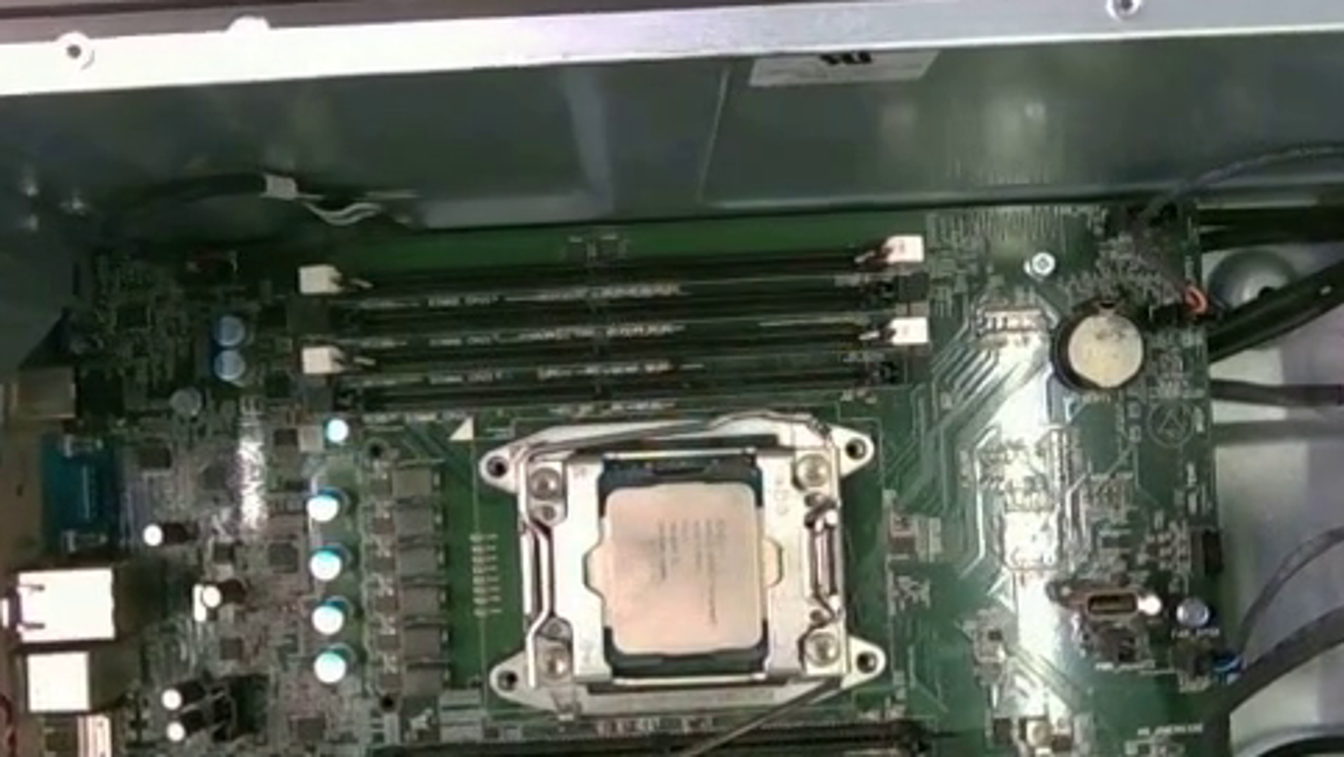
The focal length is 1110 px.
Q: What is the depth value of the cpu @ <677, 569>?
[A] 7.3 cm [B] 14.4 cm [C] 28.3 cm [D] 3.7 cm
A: [C]
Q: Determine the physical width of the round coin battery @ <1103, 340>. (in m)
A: 0.024 m
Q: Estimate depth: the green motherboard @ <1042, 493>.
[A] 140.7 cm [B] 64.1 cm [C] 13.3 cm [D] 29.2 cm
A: [D]
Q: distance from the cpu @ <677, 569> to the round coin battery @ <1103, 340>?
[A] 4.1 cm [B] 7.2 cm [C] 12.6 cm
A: [C]
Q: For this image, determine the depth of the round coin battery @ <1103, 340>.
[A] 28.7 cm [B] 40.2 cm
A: [A]
